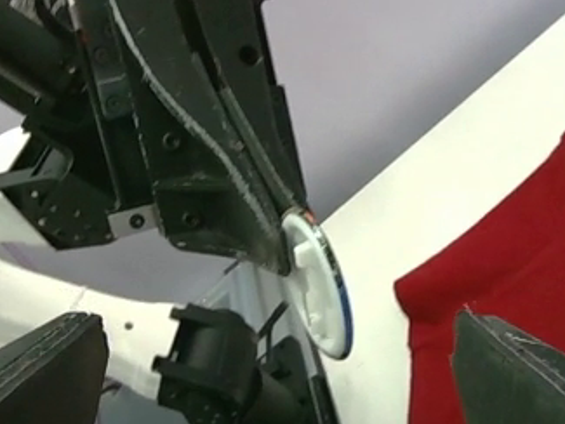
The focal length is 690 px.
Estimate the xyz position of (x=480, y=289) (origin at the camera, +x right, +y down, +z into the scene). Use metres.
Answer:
(0.160, 0.062, 0.552)

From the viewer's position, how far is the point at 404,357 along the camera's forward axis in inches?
22.53

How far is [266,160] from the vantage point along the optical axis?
0.692 ft

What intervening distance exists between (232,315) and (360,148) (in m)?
0.33

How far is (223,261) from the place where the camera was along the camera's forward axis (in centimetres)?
86.7

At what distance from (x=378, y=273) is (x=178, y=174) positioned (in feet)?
1.43

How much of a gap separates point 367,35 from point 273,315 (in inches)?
12.52

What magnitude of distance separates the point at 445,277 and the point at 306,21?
0.32 meters

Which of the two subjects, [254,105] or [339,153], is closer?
[254,105]

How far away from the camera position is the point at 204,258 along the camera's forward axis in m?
0.86

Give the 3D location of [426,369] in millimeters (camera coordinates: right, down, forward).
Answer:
(114, 124, 541)

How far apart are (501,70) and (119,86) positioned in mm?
576

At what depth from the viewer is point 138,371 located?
52.4 cm

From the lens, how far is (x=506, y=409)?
0.388 feet

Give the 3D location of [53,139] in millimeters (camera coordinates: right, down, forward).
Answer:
(-118, -37, 351)

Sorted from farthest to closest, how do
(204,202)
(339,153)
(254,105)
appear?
1. (339,153)
2. (204,202)
3. (254,105)

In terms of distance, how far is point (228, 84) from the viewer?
0.755 ft

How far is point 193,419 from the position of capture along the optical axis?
54.3cm

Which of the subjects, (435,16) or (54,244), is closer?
(54,244)

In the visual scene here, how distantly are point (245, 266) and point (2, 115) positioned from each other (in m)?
0.33

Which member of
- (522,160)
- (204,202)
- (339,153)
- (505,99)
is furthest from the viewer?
(339,153)

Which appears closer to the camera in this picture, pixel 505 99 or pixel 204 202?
pixel 204 202

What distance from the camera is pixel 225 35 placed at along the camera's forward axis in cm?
24.0
